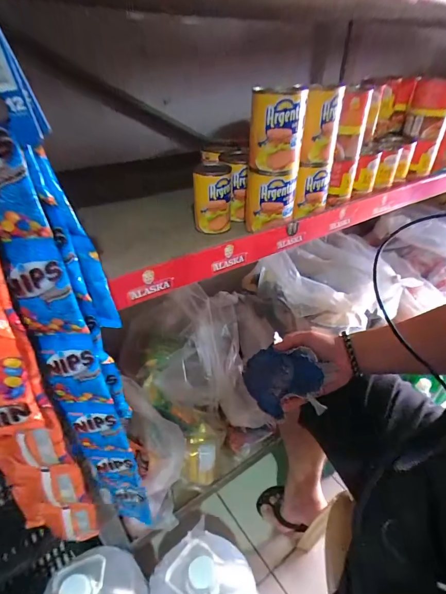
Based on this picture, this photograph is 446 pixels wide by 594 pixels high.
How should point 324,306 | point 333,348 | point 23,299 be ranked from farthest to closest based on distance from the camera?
point 324,306, point 333,348, point 23,299

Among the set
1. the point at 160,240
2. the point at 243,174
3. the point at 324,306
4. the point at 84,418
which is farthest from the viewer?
the point at 324,306

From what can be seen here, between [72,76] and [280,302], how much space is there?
0.64 meters

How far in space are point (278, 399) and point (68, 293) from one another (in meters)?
0.39

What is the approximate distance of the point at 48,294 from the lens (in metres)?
0.27

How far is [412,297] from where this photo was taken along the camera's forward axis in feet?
3.50

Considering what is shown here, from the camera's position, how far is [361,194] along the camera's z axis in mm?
558

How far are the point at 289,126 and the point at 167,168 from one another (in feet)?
1.53

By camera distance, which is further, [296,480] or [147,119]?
[296,480]

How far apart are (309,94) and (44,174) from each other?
31.5cm

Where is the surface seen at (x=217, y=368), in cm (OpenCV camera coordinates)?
(-1.3, 15.8, 74.5)

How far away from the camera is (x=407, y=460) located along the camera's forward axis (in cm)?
43.9

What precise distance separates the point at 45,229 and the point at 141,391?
536mm

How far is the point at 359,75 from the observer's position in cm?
122.8

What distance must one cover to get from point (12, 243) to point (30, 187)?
1.84 inches

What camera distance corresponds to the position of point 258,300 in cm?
90.1

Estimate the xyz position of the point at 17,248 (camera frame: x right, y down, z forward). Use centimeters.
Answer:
(-15.0, -3.6, 24.7)

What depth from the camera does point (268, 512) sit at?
895 mm

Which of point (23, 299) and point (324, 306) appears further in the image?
point (324, 306)

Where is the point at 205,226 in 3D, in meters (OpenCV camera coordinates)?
(-0.025, -0.101, 0.481)

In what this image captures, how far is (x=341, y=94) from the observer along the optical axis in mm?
428

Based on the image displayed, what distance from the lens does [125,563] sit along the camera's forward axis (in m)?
0.59

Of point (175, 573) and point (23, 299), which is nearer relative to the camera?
point (23, 299)
